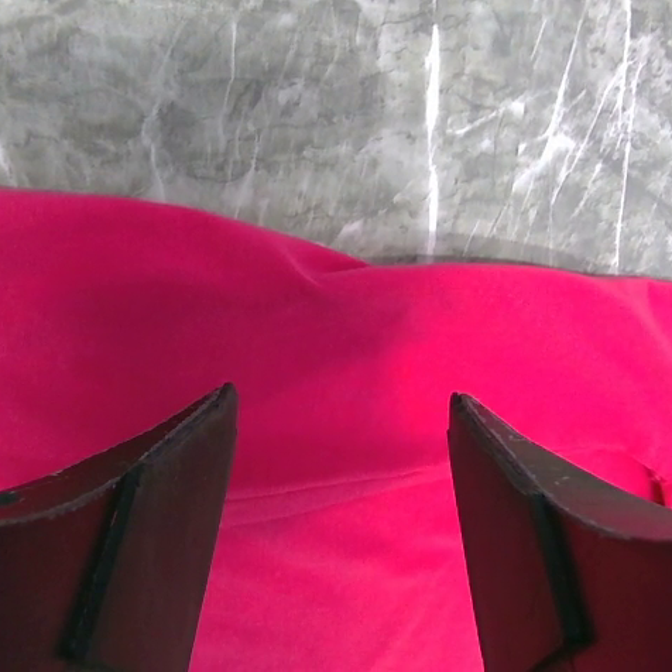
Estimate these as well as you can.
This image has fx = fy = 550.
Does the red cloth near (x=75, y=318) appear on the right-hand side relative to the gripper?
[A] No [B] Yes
A
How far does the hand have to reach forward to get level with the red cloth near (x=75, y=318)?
1.0 cm.
